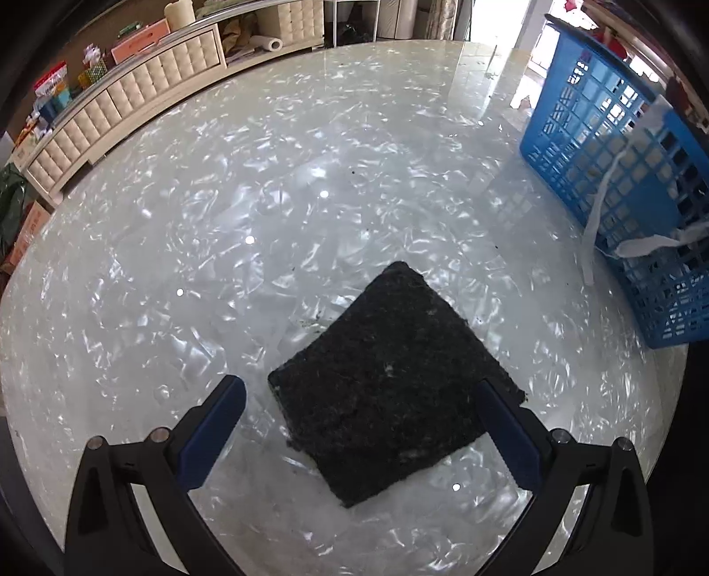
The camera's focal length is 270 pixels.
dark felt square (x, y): column 390, row 381
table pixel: column 222, row 200
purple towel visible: No
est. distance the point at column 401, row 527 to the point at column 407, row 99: 305 mm
